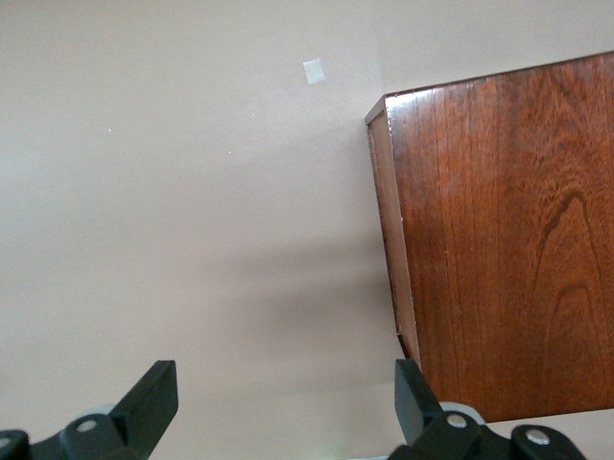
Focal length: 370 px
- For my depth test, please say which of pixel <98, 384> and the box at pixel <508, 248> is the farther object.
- Pixel <98, 384> is further.
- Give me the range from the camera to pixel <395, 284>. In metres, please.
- 0.501 metres, roughly.
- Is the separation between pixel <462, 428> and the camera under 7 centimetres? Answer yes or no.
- No
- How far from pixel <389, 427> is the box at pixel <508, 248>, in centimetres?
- It comes to 42.3 centimetres.
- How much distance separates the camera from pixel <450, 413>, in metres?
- About 0.113 metres from the camera.
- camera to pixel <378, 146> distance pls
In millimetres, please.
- That's 438 millimetres.
